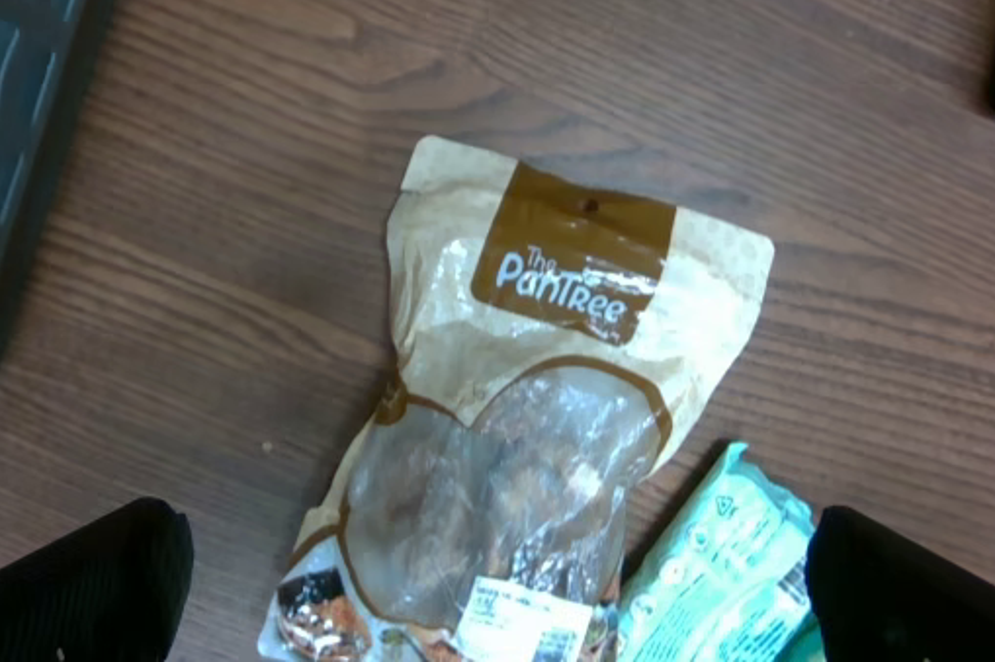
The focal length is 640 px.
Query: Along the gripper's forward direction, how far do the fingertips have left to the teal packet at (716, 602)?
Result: 117 mm
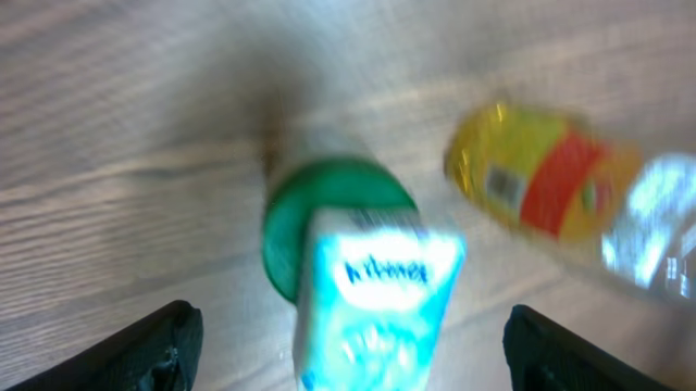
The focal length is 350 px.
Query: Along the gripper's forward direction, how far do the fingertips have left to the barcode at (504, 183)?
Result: 85 mm
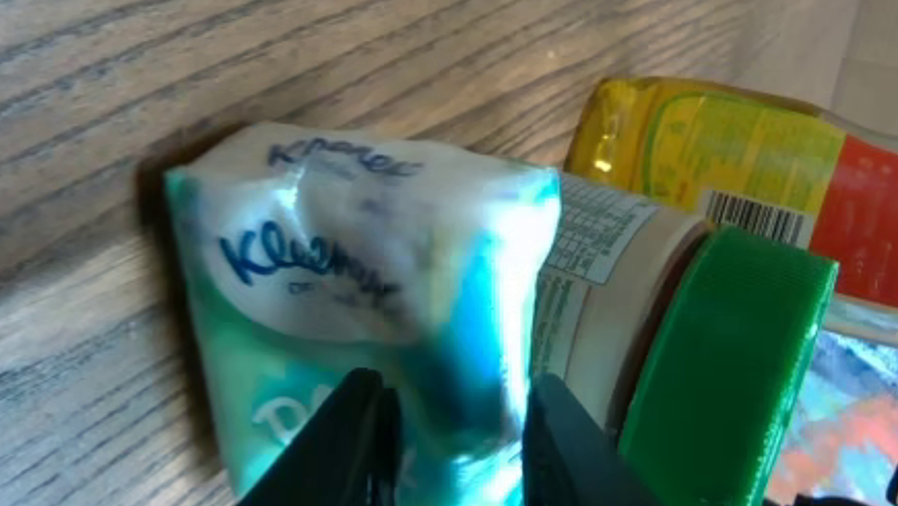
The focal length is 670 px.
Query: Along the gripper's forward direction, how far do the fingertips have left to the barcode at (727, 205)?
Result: 102 mm
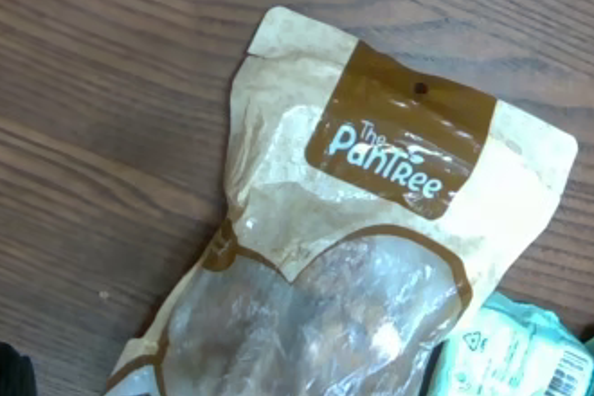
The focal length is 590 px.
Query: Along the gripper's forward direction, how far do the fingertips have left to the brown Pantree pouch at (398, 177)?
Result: 154 mm
